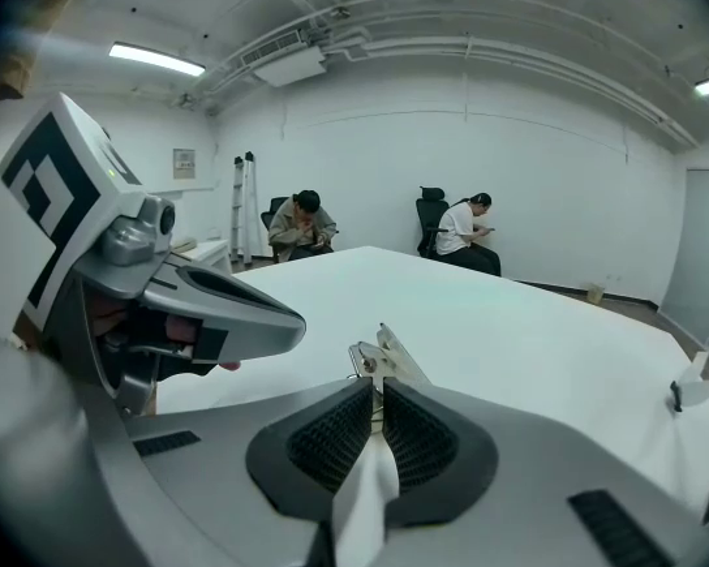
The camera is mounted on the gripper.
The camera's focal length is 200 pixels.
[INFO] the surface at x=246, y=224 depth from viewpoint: 9.9 ft.
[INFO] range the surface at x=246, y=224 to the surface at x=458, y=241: 10.2 ft.
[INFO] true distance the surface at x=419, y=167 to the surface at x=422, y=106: 2.5 ft.
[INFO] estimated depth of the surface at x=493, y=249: 6.6 ft.
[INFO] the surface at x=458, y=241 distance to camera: 5.6 ft.
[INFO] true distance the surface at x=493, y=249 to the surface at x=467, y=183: 2.8 ft.
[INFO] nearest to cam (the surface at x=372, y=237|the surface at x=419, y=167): The surface at x=419, y=167.
